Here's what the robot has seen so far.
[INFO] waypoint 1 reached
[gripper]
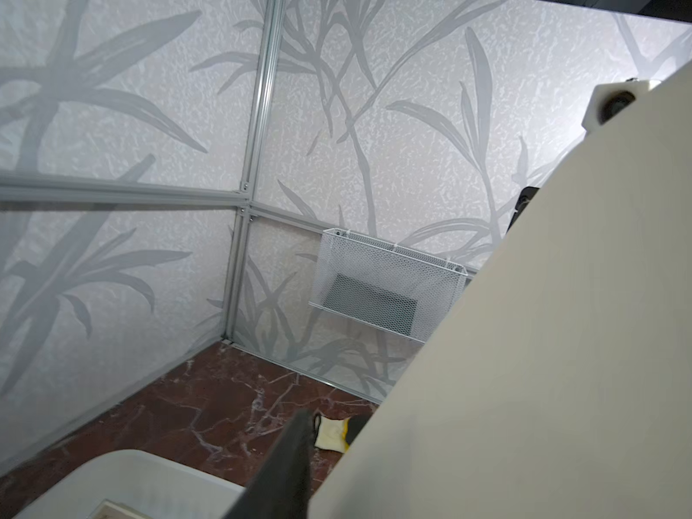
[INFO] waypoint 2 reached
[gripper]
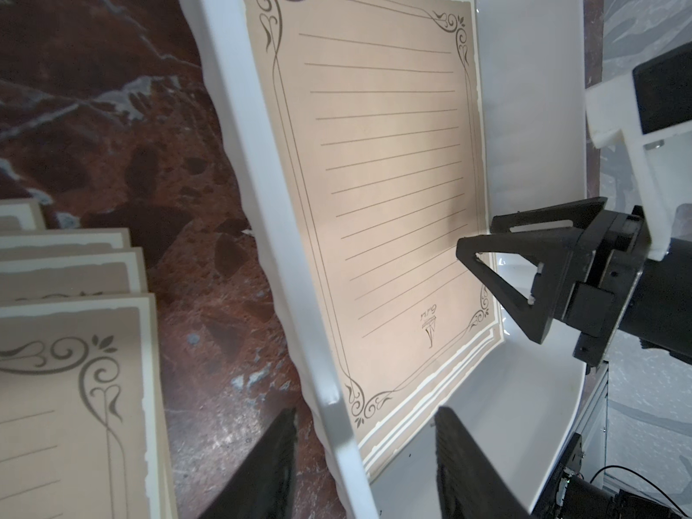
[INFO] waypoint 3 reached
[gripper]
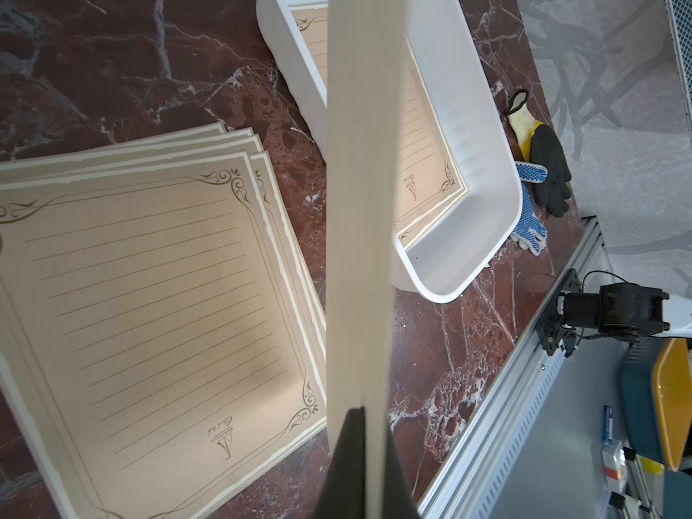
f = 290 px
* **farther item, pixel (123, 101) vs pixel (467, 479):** Pixel (467, 479)
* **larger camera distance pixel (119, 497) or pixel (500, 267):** Pixel (500, 267)
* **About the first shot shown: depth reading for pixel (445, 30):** 66.4 centimeters
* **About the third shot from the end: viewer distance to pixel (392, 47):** 70.2 centimeters
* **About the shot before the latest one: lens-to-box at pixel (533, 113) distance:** 21.6 centimeters
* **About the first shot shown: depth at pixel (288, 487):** 6.7 centimeters
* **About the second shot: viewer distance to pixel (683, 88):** 11.9 centimeters
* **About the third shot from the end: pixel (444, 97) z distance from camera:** 68.6 centimeters
